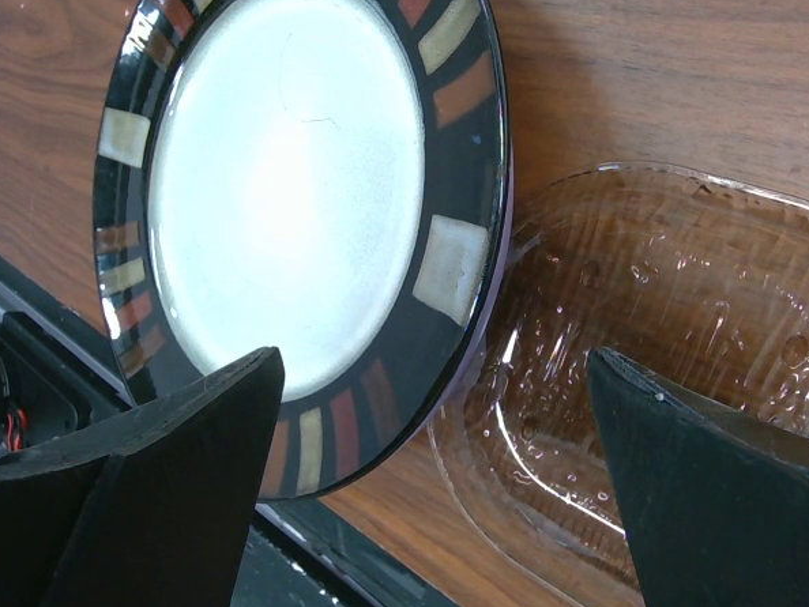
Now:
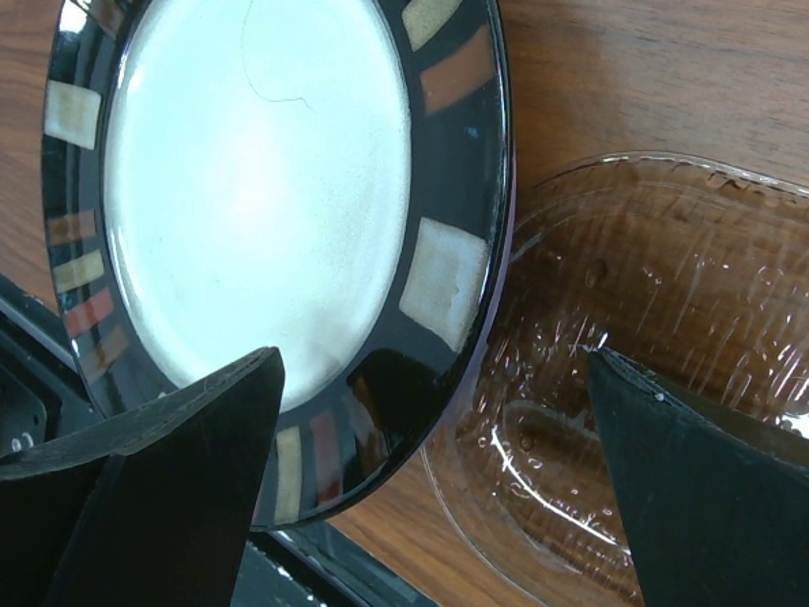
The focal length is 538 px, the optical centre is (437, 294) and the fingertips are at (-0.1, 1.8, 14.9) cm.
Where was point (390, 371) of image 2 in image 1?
[404, 350]
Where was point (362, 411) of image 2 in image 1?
[379, 388]
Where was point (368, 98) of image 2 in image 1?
[388, 117]
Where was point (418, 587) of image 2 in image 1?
[427, 578]
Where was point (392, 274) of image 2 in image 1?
[407, 266]
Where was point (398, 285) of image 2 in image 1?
[412, 275]
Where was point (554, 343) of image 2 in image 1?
[552, 338]
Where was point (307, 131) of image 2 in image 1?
[333, 146]
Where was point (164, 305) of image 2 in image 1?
[198, 306]
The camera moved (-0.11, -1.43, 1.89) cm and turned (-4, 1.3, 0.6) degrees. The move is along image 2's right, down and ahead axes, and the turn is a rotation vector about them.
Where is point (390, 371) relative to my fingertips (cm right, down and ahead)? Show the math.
In image 1: (404, 350)
Lens distortion: small
Corrected for the turn = (404, 350) rotated by (4, -1.3, -0.6) degrees = (392, 313)
Shift in y = 313 - 371 = -58 px
Pixels from centre = 313 - 294 = 19 px
Depth = (focal length * move down - pixels from centre * move ahead) / shift = (538 * (-1.43) - 19 * 1.89) / (-58) = (-769.34 - 35.91) / (-58) = -805.25 / (-58) = 13.9 cm
Right of the camera = (x - centre x) * depth / focal length = (390 - 437) * 13.9 / 538 = -1.2 cm
Down from the camera = (y - centre y) * depth / focal length = (371 - 294) * 13.9 / 538 = 2.0 cm
From the fingertips = (right, down, depth) - fingertips = (-1.2, 2.0, 13.9) - (-0.1, 1.8, 14.9) = (-1.1, 0.2, -1.0) cm
Would the fingertips close on that exact spot? yes
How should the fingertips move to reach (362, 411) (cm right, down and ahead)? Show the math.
In image 1: (379, 388)
Lens distortion: small
Corrected for the turn = (379, 388) rotated by (4, -1.3, -0.6) degrees = (368, 351)
Shift in y = 351 - 411 = -60 px
Pixels from centre = 351 - 294 = 57 px
Depth = (focal length * move down - pixels from centre * move ahead) / shift = (538 * (-1.43) - 57 * 1.89) / (-60) = (-769.34 - 107.73) / (-60) = -877.07 / (-60) = 14.6 cm
Right of the camera = (x - centre x) * depth / focal length = (362 - 437) * 14.6 / 538 = -2.0 cm
Down from the camera = (y - centre y) * depth / focal length = (411 - 294) * 14.6 / 538 = 3.2 cm
From the fingertips = (right, down, depth) - fingertips = (-2.0, 3.2, 14.6) - (-0.1, 1.8, 14.9) = (-1.9, 1.4, -0.3) cm
Would the fingertips close on that exact spot? yes
